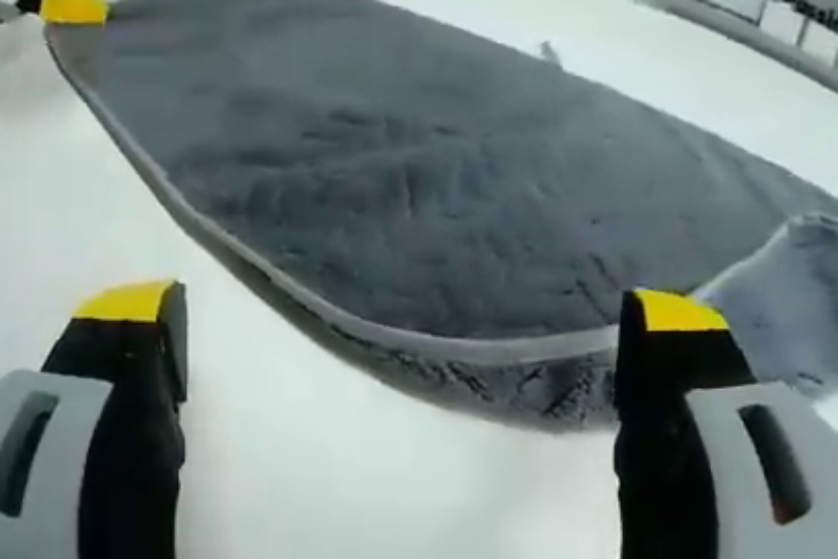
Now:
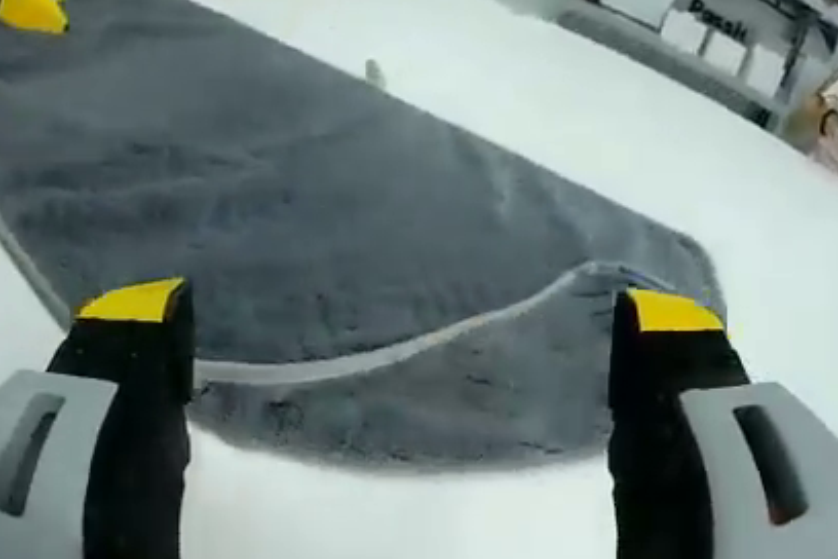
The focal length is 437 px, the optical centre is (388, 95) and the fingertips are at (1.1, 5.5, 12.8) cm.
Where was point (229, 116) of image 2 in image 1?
[434, 89]
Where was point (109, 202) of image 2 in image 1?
[337, 175]
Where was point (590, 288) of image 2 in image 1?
[801, 239]
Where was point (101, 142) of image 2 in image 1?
[295, 116]
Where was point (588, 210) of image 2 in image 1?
[771, 178]
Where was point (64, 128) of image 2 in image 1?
[246, 102]
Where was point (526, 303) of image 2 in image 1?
[758, 254]
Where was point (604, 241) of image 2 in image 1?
[791, 205]
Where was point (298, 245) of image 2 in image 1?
[550, 209]
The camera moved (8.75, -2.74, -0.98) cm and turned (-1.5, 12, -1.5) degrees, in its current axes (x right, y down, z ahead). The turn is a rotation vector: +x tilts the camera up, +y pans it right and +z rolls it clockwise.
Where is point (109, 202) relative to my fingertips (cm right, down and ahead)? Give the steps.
In image 1: (337, 175)
Lens distortion: too large to triangulate
Depth by eye ~ 20.3 cm
Right of the camera ~ -15.6 cm
Down from the camera ~ 6.0 cm
From the fingertips = (right, down, depth) - fingertips = (-15.6, 6.0, 20.3) - (1.1, 5.5, 12.8) = (-16.7, 0.5, 7.5) cm
Would closing now pinch that exact spot? no
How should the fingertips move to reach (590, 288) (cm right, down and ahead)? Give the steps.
In image 1: (801, 239)
Lens distortion: too large to triangulate
Depth by eye ~ 23.6 cm
Right of the camera ~ 12.8 cm
Down from the camera ~ 12.2 cm
From the fingertips = (right, down, depth) - fingertips = (12.8, 12.2, 23.6) - (1.1, 5.5, 12.8) = (11.7, 6.7, 10.8) cm
Would closing now pinch that exact spot? no
